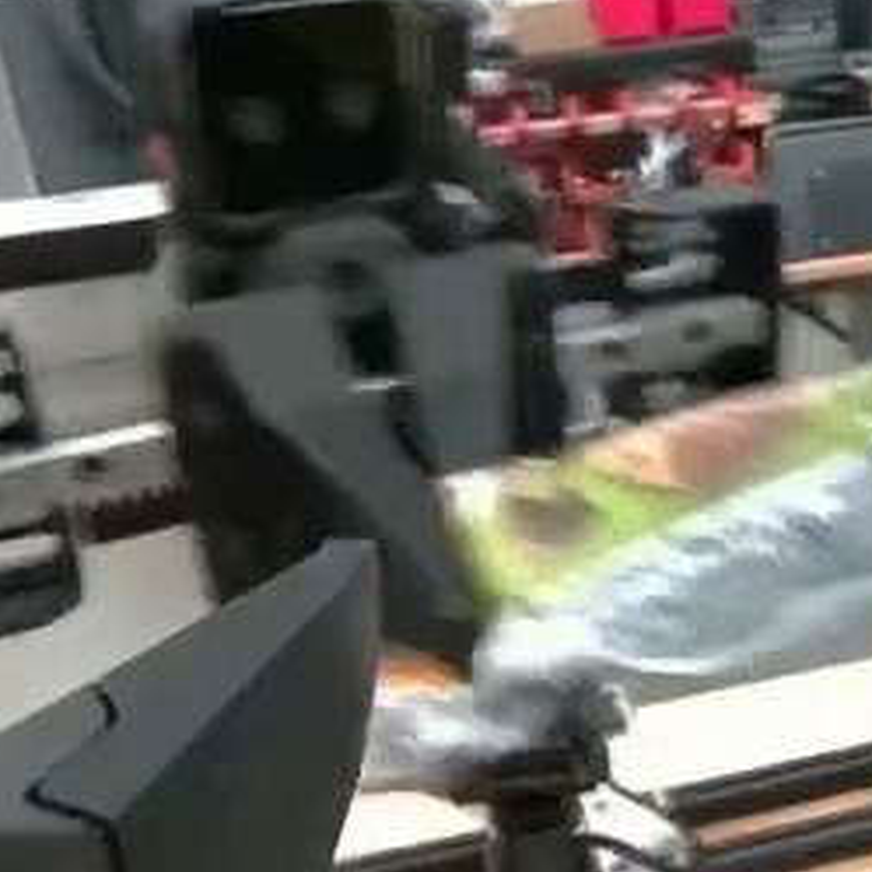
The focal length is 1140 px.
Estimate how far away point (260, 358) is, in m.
0.187
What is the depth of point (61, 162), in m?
4.769
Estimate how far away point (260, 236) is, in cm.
20.3
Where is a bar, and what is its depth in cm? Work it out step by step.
Position in the image: (779, 544)
Endpoints: (665, 418), (775, 657)
Span in the image = sqrt((775 - 665)^2 + (657 - 418)^2) = 263 px
Real span ≈ 3.2 cm
Distance from the camera = focal length * real span / span in the image = 1140 * 3.2 / 263 = 13.9 cm
